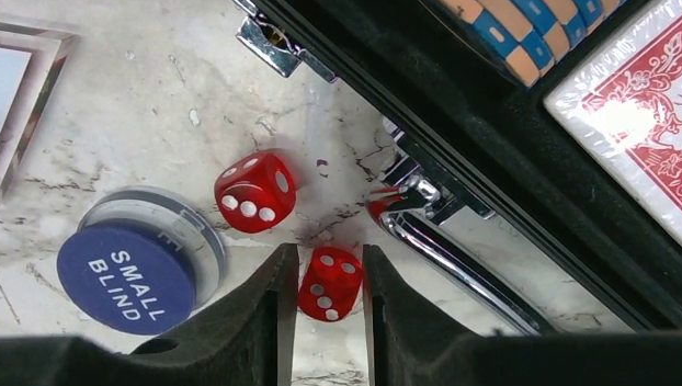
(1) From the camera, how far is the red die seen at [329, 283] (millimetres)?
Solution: Close to 155 mm.
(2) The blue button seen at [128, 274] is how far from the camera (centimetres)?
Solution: Estimated at 16 cm.
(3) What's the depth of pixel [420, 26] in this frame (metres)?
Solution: That's 0.09 m.
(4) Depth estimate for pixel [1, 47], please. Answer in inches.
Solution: Around 5 in.
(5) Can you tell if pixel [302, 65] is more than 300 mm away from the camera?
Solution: Nope.
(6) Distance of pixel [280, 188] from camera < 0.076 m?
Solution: Nope.
